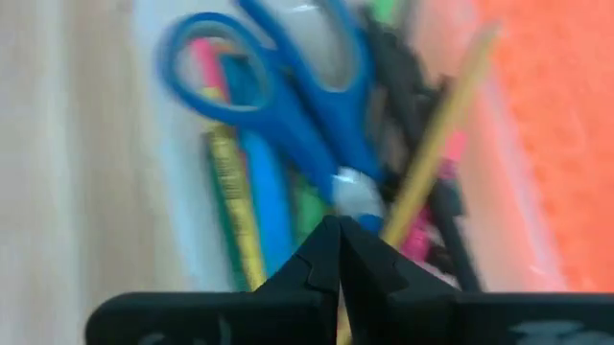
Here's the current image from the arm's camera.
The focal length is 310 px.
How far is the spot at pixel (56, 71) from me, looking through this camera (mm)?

146 mm

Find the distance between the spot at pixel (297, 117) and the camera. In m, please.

0.122 m

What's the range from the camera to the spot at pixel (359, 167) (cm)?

12.2 cm

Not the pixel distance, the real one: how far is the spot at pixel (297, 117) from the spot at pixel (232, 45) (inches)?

1.8 in

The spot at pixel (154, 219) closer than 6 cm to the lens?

no

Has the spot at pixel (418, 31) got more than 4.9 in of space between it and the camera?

yes

